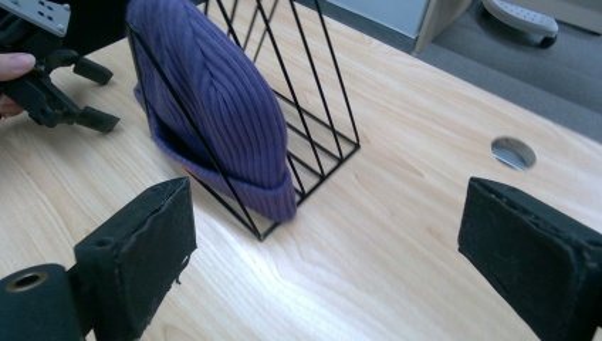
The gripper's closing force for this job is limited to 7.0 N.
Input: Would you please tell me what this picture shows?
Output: It shows a ribbed purple beanie in a black wire rack on a light wood surface, with dark gripper parts visible at the edges.
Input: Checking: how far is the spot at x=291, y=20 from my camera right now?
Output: about 0.522 m
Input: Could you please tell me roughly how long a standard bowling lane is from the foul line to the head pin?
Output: About 18.3 metres (60 feet).
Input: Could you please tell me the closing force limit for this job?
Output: The closing force limit is 7.0 N.
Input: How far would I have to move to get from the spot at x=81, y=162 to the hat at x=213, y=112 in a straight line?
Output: about 0.229 m
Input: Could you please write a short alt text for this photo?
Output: A purple knit beanie rests in a black wire rack on a wooden desk.
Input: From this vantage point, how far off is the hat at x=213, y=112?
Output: about 0.216 m
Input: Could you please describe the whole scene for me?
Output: A light wood-grain desk fills most of the view, with a black wire rack holding a purple knit hat near the top left. Dark gripper fingers reach in from the lower left and right, and part of another black device with a person's fingertip is at the left edge. Beyond the desk, there is a grey floor and what looks like the base of a chair.
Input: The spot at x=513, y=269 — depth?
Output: about 0.071 m
